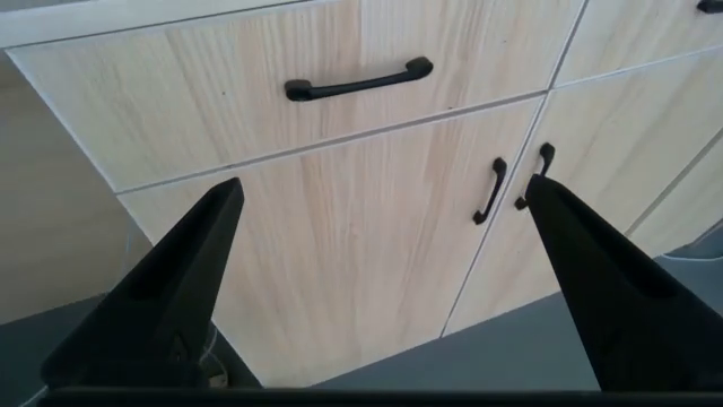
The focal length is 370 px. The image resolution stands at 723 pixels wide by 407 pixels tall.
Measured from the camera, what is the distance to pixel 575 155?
21.29 inches

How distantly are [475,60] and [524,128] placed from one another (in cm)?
13.7

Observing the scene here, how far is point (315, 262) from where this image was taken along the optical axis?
19.89 inches

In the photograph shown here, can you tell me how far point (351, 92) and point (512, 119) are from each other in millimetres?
218

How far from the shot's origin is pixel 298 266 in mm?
498

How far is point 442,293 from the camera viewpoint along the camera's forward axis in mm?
746

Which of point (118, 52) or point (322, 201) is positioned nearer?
point (118, 52)

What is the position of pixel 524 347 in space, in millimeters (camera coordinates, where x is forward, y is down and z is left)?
(947, 377, -429)

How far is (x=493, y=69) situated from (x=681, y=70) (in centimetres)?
31.0

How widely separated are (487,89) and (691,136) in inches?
19.82

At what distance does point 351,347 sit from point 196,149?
0.61m

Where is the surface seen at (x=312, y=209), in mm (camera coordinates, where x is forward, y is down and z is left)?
(428, 8, 55)

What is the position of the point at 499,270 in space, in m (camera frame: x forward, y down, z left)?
(0.752, 0.140, -0.288)

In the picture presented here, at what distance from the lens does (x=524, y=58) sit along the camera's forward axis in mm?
375

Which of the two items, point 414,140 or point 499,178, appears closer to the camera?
point 414,140

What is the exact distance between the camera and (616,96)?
0.47 m

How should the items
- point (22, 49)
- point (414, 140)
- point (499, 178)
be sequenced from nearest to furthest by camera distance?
point (22, 49) < point (414, 140) < point (499, 178)

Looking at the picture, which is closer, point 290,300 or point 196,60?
point 196,60

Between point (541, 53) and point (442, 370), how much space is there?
78.3 cm

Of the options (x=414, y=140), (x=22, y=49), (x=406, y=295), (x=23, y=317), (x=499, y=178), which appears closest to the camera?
(x=22, y=49)

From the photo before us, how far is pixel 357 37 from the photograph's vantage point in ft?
0.98

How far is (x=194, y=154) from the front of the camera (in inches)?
12.55

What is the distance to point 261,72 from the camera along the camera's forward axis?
28.7 cm
